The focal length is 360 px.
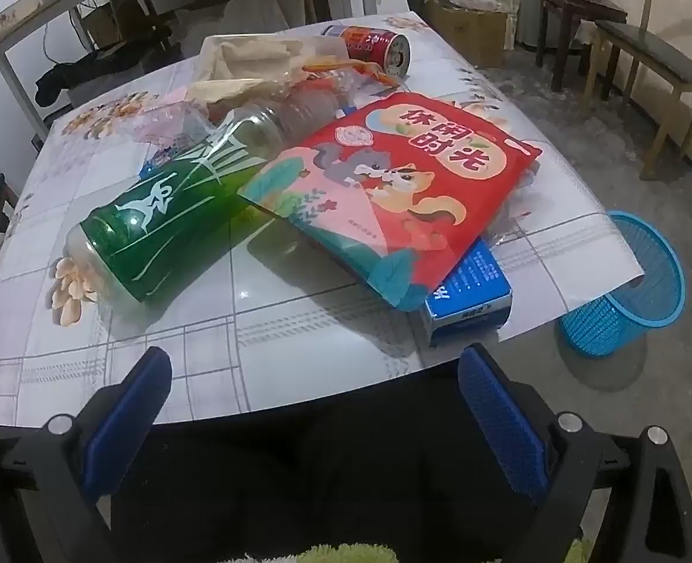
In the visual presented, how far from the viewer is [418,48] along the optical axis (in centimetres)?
39.5

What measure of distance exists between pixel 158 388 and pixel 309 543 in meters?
0.151

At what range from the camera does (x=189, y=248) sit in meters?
0.226

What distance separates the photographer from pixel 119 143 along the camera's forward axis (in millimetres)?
341

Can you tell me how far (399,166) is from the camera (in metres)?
0.212

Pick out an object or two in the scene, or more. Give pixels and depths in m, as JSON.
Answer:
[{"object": "checked-cloth table", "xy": [209, 324], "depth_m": 0.213}]

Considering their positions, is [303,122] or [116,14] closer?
[303,122]

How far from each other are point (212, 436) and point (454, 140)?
0.845 ft

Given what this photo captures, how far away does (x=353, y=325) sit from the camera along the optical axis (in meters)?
0.206

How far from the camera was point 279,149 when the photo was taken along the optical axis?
24.0 cm

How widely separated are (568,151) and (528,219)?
1.037 meters

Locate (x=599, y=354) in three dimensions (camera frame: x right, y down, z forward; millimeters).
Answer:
(519, 159, 594)

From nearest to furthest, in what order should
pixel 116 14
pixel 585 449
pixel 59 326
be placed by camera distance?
pixel 585 449 < pixel 59 326 < pixel 116 14

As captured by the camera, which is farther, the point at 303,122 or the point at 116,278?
the point at 303,122

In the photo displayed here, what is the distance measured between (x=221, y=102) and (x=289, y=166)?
0.282 ft

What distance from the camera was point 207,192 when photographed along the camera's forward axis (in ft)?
0.716

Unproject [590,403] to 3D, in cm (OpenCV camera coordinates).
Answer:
(49.1, 25.2, 56.7)

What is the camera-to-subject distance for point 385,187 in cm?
20.1
